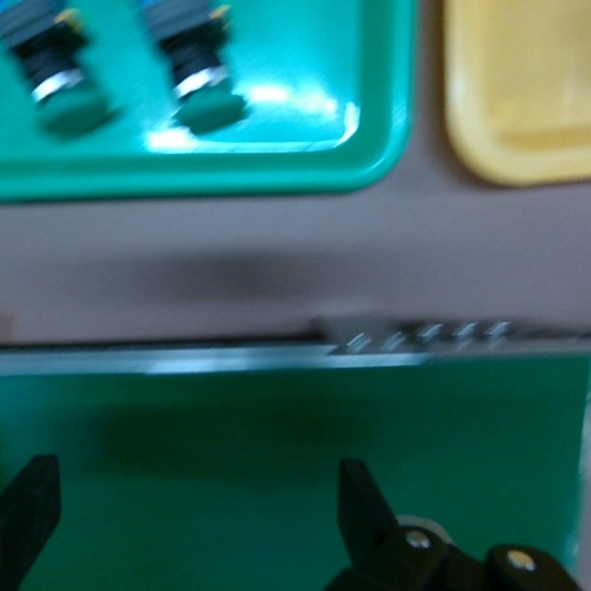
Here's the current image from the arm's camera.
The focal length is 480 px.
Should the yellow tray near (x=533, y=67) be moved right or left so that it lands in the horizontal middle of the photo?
left
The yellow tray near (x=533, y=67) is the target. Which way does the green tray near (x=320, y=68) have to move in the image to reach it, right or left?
right
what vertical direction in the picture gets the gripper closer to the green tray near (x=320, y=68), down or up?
up
